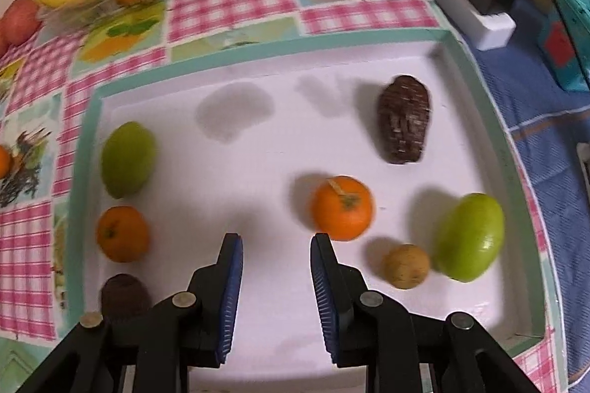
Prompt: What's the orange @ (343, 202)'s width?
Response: 3.3 centimetres

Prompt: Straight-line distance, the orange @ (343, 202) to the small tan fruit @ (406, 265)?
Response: 4.8 centimetres

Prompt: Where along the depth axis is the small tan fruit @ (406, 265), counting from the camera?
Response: 14.3 centimetres

